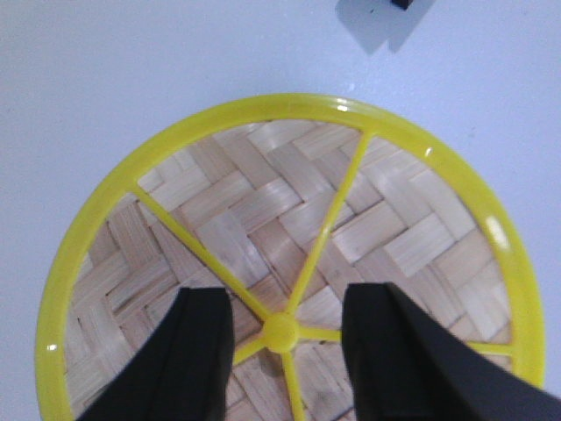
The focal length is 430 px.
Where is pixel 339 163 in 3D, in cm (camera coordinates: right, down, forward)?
(2.6, -1.6, 18.3)

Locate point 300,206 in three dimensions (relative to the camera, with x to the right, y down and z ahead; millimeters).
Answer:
(9, 2, 175)

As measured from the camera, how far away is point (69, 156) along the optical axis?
14.08 inches

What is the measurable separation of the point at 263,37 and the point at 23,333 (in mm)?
303

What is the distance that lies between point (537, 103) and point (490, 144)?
5.2 centimetres

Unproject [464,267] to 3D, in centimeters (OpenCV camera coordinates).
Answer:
(7.5, 2.7, 17.5)

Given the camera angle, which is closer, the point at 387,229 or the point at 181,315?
the point at 181,315

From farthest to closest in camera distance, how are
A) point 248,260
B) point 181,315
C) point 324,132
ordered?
point 324,132
point 248,260
point 181,315

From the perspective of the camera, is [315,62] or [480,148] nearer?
[480,148]

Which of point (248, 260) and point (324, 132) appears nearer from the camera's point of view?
point (248, 260)

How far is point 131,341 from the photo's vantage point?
170 millimetres

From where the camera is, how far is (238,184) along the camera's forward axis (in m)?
0.181

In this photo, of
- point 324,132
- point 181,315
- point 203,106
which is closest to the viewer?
point 181,315

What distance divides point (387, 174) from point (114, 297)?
0.406 feet

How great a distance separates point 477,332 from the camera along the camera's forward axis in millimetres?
170

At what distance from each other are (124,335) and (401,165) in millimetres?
134

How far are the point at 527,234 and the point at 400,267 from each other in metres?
0.201

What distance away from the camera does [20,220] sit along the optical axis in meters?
0.346

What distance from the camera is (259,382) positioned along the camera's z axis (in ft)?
0.525

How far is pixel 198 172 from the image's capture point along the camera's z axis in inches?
7.37

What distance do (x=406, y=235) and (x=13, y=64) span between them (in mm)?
377

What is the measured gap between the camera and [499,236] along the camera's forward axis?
182 millimetres

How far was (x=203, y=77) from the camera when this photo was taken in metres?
0.370
